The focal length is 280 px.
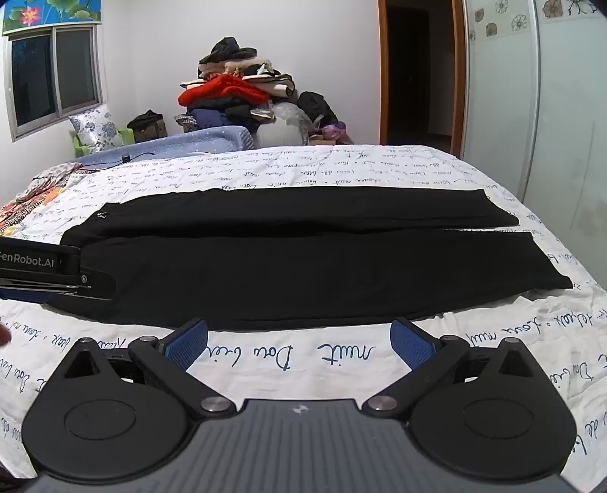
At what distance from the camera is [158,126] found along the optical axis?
2570mm

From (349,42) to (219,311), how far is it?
8.625 ft

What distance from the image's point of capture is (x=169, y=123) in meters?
2.654

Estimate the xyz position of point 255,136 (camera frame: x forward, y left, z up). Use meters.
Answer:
(2.019, 0.350, 0.906)

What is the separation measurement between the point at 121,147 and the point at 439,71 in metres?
3.602

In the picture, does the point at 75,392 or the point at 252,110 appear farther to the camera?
the point at 252,110

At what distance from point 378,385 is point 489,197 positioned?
1.487 ft

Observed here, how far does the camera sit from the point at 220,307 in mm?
272

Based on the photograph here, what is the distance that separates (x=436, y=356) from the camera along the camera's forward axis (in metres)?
0.076

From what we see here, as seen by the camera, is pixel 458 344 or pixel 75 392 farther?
pixel 458 344

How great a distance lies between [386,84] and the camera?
6.944 feet

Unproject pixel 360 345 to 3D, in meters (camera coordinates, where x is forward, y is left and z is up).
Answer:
(0.226, -0.050, -0.076)

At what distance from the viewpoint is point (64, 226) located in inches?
19.10

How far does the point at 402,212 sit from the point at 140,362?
395 millimetres

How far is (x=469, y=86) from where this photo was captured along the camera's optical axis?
113.1 cm

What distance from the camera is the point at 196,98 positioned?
6.113 ft

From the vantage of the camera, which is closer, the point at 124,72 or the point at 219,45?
the point at 219,45

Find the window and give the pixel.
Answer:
[52,76]
